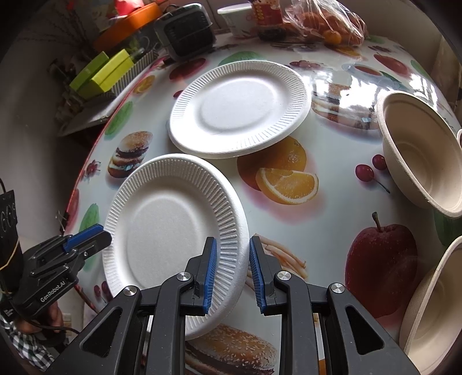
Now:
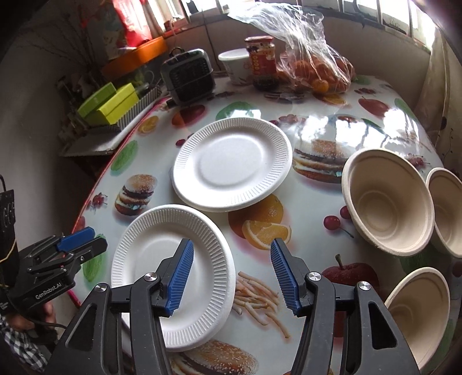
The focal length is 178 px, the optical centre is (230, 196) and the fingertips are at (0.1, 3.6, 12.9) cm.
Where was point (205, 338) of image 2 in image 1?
[212, 324]
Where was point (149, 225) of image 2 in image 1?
[142, 183]
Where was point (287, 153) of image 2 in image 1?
[305, 92]
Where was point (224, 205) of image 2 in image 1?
[232, 149]
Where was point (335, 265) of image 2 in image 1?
[372, 226]
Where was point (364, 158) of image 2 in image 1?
[395, 101]
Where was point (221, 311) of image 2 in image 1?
[230, 288]
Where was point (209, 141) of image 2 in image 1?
[211, 87]
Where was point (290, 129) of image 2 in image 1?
[304, 73]
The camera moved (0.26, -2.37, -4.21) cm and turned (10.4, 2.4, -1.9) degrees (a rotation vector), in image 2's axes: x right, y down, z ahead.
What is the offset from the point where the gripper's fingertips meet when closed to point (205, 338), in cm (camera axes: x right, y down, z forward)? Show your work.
Same point in image 1: (212, 324)
Lens distortion: too large to triangulate
Depth ≈ 12.7 cm
Right of the camera ≈ -2.4 cm
Down from the camera ≈ 13.5 cm
Offset = (right, down, depth) − fingertips = (-2.4, 13.5, 12.7) − (0.1, 3.6, 12.9) = (-2.5, 9.9, -0.2) cm
Would the fingertips close on that exact spot? no
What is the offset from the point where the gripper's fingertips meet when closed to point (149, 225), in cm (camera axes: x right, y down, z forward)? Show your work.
Same point in image 1: (142, 183)
Lens distortion: small
Corrected for the turn = (142, 183) rotated by (-10.4, -2.4, 1.9) degrees = (132, 212)
Parallax in x = 132 − 149 = -17 px
Pixels from centre = 132 − 230 = -98 px
Depth = (focal length × move right − pixels from centre × move ahead) / parallax = (178 × 0.26 − (-98) × (-4.21)) / (-17) = (46.28 − 412.58) / (-17) = -366.3 / (-17) = 21.5 cm
Right of the camera ≈ -10.7 cm
Down from the camera ≈ 3.9 cm
Offset = (right, down, depth) − fingertips = (-10.7, 3.9, 21.5) − (0.1, 3.6, 12.9) = (-10.8, 0.3, 8.6) cm
Would the fingertips close on that exact spot? no
